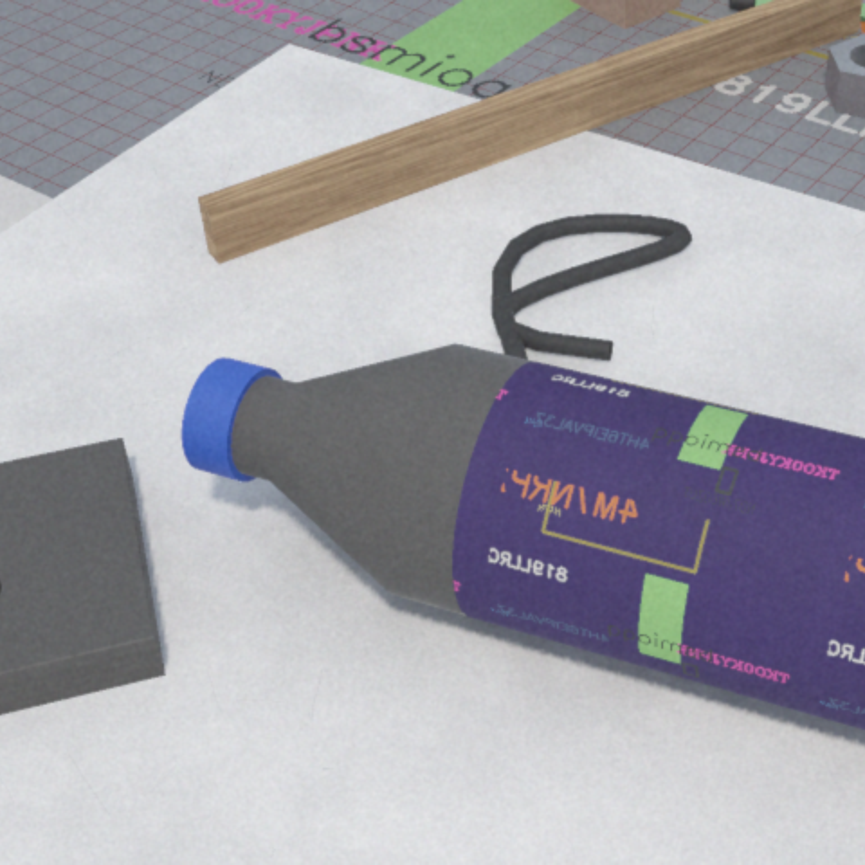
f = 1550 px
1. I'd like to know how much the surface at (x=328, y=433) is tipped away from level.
45 degrees.
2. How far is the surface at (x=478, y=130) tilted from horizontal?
90 degrees.
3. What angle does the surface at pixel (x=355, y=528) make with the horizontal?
83 degrees.
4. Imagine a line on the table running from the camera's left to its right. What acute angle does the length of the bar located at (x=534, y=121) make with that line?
31 degrees.
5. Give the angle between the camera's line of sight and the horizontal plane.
41 degrees.
